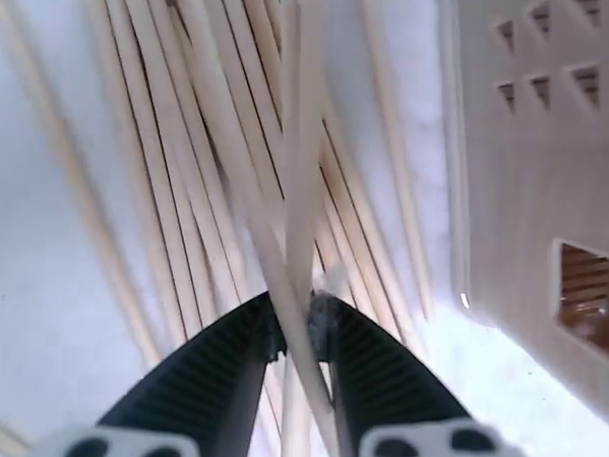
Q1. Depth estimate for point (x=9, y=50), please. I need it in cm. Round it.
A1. 14 cm

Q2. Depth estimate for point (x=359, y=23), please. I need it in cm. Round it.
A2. 15 cm

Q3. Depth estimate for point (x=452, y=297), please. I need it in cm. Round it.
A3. 18 cm

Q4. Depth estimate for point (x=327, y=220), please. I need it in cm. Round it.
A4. 17 cm

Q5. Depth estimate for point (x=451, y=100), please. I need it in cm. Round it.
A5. 16 cm

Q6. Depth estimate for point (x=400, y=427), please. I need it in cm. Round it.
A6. 8 cm

